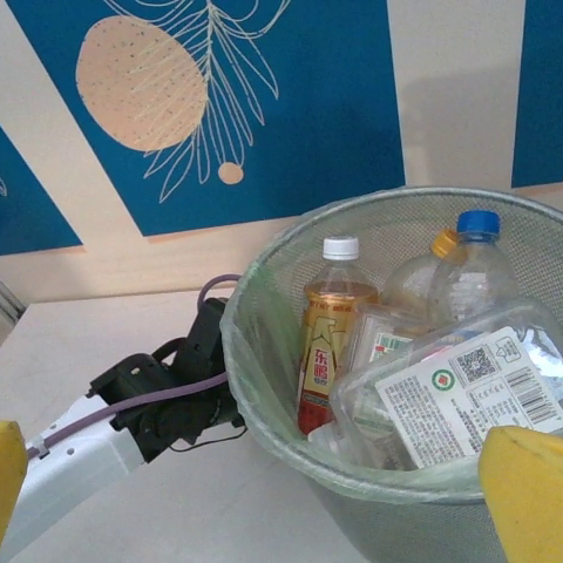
Q: Put a dot at the midpoint of the white cap at [332, 341] and the white label at [459, 392]: is the white cap at [332, 341] to the dot's right or left?
A: left
Q: If this photo were flipped top-to-bottom, on which side would the white label at [459, 392] appear, right or left?
A: right
Q: To tap the white cap at [332, 341] on the edge nearest to the gripper, which edge should the gripper aim for, left or right as seen by the camera?
A: left
